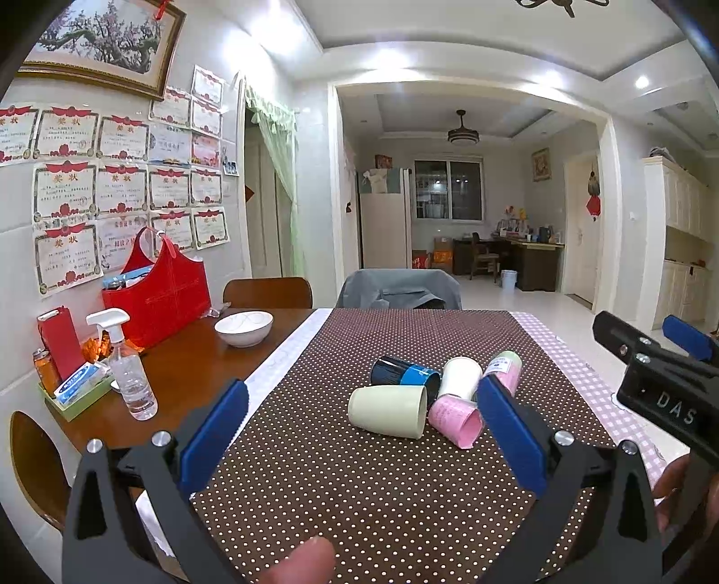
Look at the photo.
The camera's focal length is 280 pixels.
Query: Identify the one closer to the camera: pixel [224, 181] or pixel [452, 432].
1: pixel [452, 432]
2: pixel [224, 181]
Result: 1
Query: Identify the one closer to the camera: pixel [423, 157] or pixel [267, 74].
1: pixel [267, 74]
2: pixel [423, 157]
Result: 1
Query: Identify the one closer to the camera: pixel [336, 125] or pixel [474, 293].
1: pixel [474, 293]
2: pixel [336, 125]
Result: 2
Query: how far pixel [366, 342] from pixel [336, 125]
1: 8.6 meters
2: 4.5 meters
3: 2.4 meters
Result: 3
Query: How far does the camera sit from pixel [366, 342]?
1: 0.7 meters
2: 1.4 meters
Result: 1
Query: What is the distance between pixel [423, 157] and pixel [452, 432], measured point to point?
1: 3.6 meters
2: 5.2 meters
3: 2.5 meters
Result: 2
